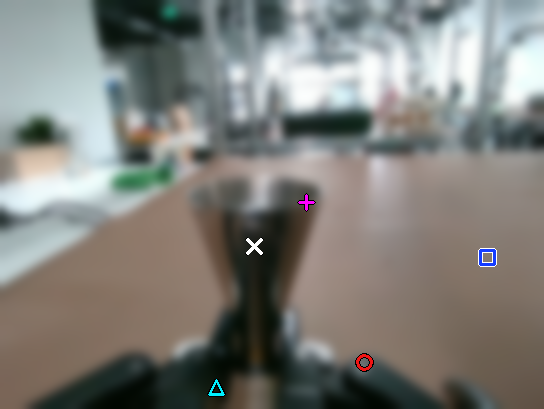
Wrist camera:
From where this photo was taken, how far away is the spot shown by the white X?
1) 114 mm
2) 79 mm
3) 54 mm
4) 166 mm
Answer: 1
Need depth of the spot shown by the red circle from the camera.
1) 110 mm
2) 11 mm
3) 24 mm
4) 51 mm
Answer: 1
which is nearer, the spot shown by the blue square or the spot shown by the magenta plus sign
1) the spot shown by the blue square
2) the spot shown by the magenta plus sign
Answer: 2
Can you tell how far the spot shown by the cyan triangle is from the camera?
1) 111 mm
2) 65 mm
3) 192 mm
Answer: 1
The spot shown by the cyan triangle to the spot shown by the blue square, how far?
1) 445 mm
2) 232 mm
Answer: 1
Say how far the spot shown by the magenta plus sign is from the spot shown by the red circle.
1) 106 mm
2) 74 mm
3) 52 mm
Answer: 3
